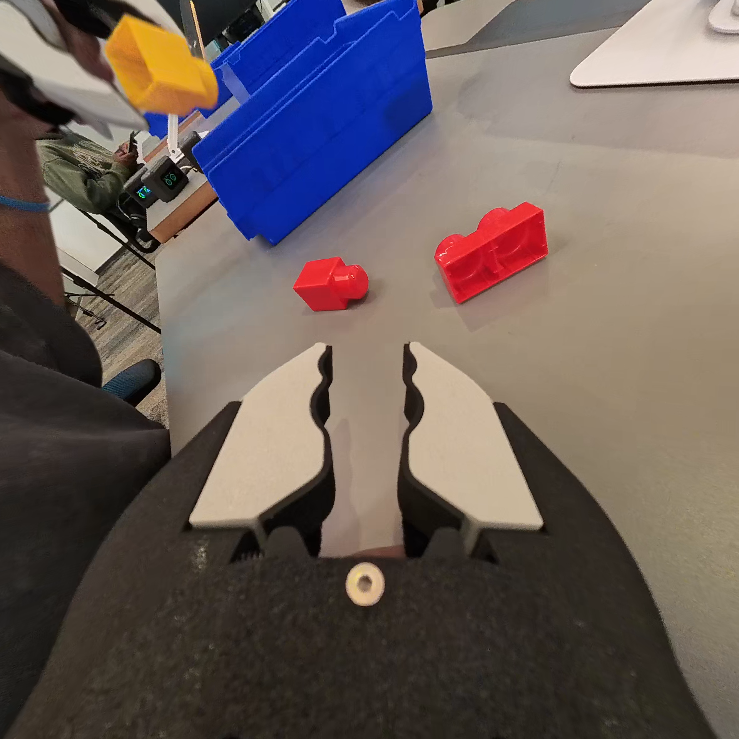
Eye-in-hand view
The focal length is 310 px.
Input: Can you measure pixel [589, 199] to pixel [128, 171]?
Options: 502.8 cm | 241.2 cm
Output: 241.2 cm
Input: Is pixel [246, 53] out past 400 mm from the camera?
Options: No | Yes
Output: Yes
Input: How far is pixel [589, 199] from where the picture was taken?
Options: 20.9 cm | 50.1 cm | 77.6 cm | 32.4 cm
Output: 20.9 cm
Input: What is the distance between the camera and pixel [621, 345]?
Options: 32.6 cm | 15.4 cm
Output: 15.4 cm
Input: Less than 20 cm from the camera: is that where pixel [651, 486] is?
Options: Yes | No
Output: Yes
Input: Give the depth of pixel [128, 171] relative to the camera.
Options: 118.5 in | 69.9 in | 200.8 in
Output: 69.9 in
